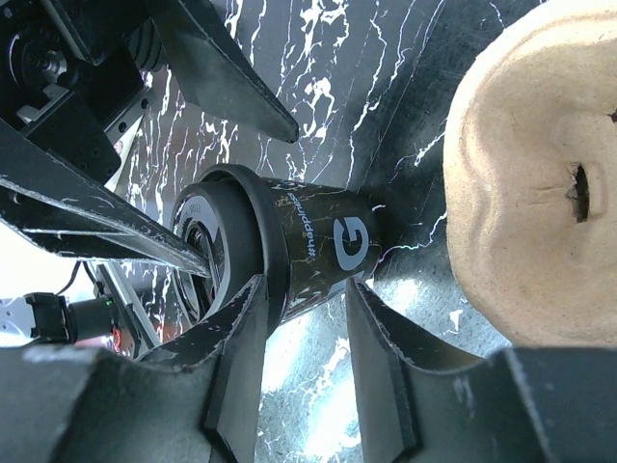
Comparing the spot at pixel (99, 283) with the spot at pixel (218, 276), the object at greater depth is the spot at pixel (99, 283).
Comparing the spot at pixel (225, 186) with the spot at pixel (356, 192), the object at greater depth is the spot at pixel (356, 192).
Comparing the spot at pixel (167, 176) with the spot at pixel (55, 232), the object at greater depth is the spot at pixel (167, 176).
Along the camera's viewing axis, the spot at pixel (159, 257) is 17 centimetres out.
